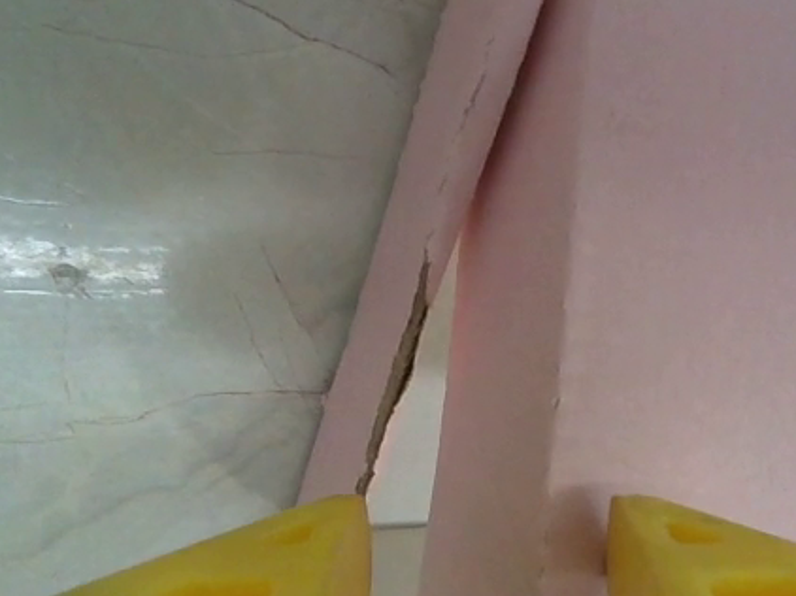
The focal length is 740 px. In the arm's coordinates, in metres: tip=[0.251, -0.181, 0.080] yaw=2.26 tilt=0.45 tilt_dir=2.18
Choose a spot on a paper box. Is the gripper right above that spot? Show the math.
Paper box: at (778, 266)
Where the gripper would land: (489, 535)
Offset right in the picture ≈ 0.055 m
Offset up in the picture ≈ 0.020 m
Picture right, in the arm's axes = (cos(yaw), sin(yaw)) = (cos(2.26), sin(2.26)) = (-0.636, 0.772)
Picture up, in the arm's axes = (-sin(yaw), cos(yaw)) = (-0.772, -0.636)
Move = offset right * picture right + offset up * picture up = 0.055 * (-0.636, 0.772) + 0.020 * (-0.772, -0.636) = (-0.050, 0.030) m
Goal = tip + move = (0.251, -0.181) + (-0.050, 0.030) = (0.201, -0.151) m
Distance to move = sqrt((-0.050)^2 + 0.030^2) = 0.058 m
Lined up (within 0.02 m)? 0.058 >= 0.02, so no
